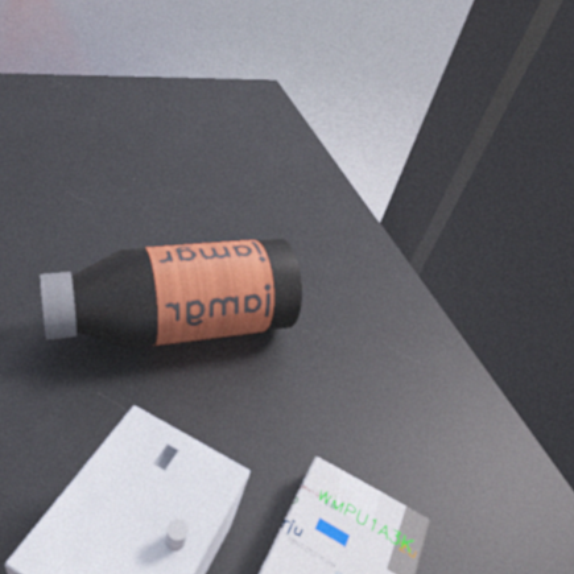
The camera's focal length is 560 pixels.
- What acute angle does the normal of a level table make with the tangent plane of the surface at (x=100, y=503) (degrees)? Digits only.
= 90
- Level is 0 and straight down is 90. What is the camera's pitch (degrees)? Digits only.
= 43
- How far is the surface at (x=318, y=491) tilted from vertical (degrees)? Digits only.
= 90
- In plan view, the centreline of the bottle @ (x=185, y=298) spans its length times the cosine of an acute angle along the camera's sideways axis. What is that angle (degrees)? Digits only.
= 20
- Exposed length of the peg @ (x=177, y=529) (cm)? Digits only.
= 1
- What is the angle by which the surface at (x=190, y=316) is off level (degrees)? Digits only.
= 70
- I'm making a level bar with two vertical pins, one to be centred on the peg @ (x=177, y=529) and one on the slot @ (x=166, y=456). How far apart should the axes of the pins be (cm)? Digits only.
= 3
